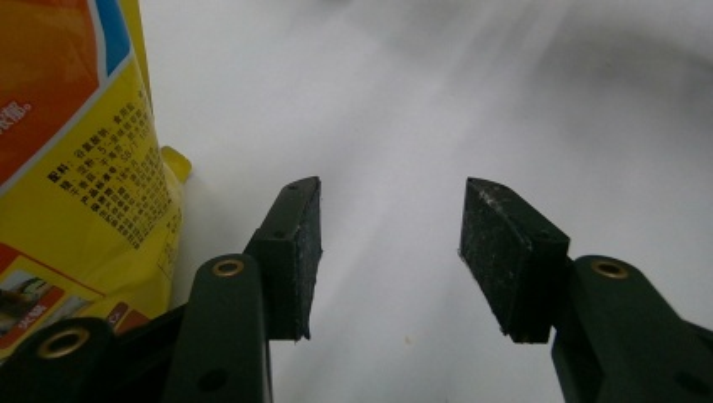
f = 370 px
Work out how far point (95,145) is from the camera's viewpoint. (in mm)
82 mm.
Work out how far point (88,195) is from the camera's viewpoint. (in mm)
84 mm.
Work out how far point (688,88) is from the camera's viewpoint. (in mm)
278 mm.
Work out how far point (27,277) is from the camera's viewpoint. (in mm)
77 mm.
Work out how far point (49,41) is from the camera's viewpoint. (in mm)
69 mm.
